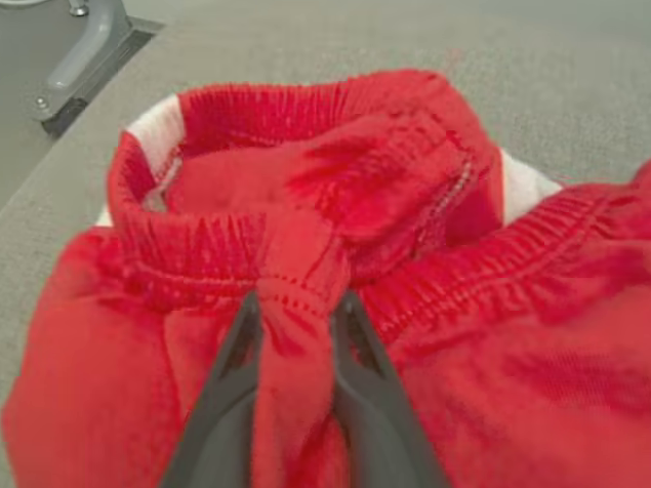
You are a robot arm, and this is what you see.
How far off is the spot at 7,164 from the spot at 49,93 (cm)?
Just about 11.9 centimeters.
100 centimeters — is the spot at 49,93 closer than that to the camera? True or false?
True.
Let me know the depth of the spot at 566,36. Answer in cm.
The camera is 24.8 centimeters from the spot at 566,36.
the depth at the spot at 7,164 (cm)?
Roughly 69.7 centimeters.
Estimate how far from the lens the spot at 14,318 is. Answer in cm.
I'd say 16.9 centimeters.
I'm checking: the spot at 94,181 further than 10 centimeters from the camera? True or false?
True.
